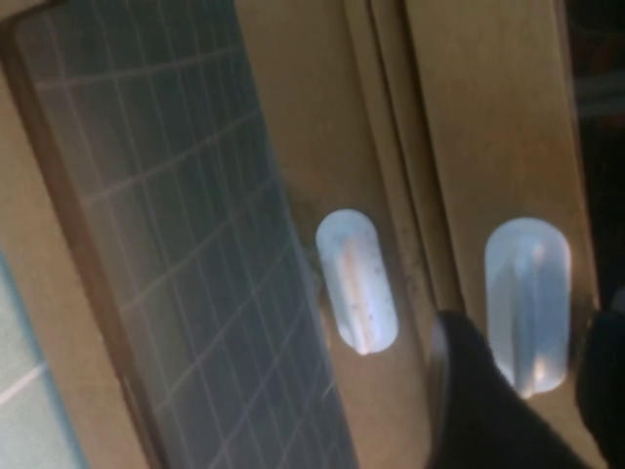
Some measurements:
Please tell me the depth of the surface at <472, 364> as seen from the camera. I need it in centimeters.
The depth is 8.8 centimeters.

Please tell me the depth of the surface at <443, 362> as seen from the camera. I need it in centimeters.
The depth is 9.0 centimeters.

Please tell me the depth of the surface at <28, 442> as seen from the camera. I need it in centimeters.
The depth is 19.6 centimeters.

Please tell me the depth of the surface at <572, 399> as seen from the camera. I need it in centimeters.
The depth is 12.4 centimeters.

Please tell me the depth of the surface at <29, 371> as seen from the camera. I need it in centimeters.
The depth is 19.9 centimeters.

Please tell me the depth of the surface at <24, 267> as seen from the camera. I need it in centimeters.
The depth is 18.7 centimeters.

